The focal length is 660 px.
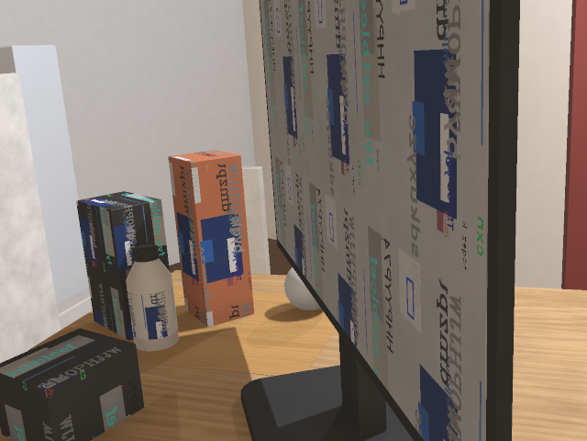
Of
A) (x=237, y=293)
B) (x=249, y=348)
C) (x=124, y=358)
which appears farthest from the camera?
(x=237, y=293)

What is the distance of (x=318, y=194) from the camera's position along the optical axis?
0.580 meters

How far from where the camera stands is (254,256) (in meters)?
2.557

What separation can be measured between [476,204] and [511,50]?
6.8 centimetres

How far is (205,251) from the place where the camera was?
834 mm

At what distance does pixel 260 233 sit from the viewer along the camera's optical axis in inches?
99.32

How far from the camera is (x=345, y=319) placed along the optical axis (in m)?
0.537

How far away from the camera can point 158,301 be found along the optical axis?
785 mm

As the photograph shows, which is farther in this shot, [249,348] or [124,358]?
[249,348]

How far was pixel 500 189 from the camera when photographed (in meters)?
0.266

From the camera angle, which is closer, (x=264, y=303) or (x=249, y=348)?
(x=249, y=348)

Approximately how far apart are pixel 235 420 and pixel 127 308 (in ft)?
0.843

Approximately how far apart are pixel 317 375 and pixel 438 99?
1.436 ft

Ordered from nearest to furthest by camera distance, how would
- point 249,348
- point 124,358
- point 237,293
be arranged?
1. point 124,358
2. point 249,348
3. point 237,293

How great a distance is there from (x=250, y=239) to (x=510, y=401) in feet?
7.438

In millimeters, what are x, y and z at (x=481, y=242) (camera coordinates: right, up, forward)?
(82, -9, 285)

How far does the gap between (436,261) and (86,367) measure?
1.290 feet

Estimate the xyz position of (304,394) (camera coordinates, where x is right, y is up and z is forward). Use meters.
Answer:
(0.011, -0.172, 0.651)

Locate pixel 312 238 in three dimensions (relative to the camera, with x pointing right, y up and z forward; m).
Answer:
(0.018, -0.017, 0.627)

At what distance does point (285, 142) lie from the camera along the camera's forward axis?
70.5cm

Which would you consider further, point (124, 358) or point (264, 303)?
point (264, 303)

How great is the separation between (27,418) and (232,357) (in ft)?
0.776

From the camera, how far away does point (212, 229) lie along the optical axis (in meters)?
0.833
